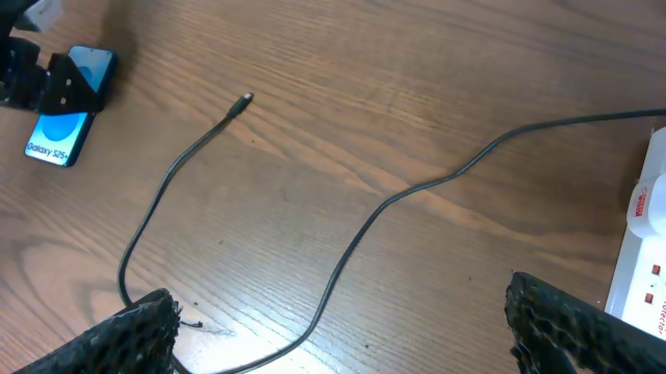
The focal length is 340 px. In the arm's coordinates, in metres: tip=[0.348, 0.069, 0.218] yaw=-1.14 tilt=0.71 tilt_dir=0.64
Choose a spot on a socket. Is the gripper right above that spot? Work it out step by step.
Socket: pixel (644, 249)
Where the gripper would land: (373, 287)
Error right in the image ≈ 0.208 m
Error up in the image ≈ 0.030 m
Image right, in the arm's axes = (cos(yaw), sin(yaw)) = (cos(-1.14), sin(-1.14)) = (0.418, -0.909)
Image up, in the arm's axes = (-sin(yaw), cos(yaw)) = (0.909, 0.418)
Move = error right · image right + error up · image up = 0.208 · (0.418, -0.909) + 0.030 · (0.909, 0.418) = (0.114, -0.177) m
Goal = tip + move = (0.348, 0.069) + (0.114, -0.177) = (0.462, -0.108) m
Length of the move = √(0.114² + (-0.177)²) = 0.211 m
Lined up (within 0.02 m)? 0.211 ≥ 0.02, so no
